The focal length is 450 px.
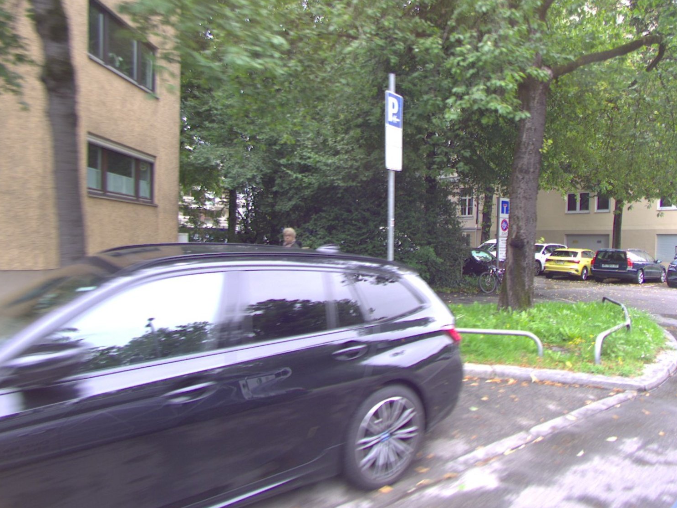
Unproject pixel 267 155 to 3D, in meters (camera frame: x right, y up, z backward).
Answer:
(-2.35, 3.19, -15.17)

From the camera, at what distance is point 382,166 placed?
12.3 m

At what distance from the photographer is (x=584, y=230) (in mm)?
29983

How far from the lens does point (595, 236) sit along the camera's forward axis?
29586 millimetres

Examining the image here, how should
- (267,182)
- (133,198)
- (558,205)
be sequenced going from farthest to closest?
(558,205)
(267,182)
(133,198)

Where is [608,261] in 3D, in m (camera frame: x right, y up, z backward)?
(11.51, -0.30, -18.98)

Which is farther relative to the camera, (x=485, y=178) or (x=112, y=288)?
(x=485, y=178)

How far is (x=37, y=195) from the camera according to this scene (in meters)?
8.31

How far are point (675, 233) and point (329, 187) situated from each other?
2375cm

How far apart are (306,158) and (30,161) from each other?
22.3 ft

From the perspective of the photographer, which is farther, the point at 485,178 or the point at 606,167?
the point at 485,178

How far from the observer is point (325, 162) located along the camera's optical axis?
13.8 m

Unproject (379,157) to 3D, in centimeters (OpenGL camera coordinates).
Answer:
(114, 251, -1224)

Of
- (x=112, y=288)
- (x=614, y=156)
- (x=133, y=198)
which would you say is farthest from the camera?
(x=614, y=156)

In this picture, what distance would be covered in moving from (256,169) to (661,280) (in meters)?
18.2

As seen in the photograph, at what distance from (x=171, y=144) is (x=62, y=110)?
8.81 metres

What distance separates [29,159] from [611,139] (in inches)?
583

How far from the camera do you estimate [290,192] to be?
13.8 meters

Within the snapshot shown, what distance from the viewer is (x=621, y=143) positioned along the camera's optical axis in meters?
13.5

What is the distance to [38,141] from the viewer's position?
8.28 metres

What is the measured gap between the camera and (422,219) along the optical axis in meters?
13.4

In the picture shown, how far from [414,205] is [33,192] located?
30.3 ft

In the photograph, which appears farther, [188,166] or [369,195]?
[188,166]
